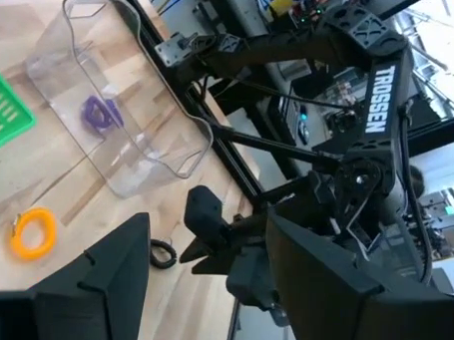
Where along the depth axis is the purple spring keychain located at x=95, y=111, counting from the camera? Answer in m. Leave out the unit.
0.460
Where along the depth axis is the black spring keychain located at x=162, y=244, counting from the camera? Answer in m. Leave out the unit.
0.485
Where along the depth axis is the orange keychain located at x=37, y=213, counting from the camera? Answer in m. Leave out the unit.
0.354
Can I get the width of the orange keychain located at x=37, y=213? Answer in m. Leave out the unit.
0.043
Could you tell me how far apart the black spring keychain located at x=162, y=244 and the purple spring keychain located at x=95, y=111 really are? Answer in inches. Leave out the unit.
8.6
